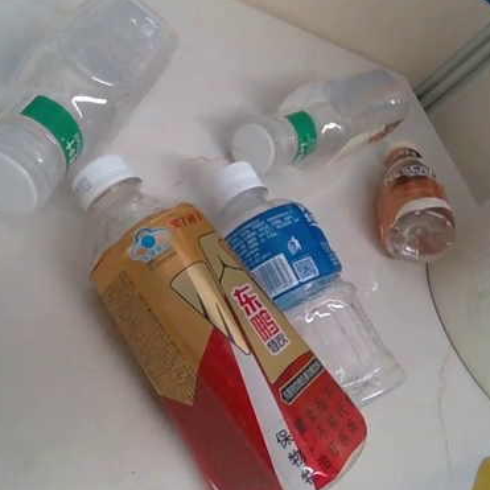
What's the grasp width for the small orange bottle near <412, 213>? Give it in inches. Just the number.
2.2

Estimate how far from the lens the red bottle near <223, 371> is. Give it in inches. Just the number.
8.5

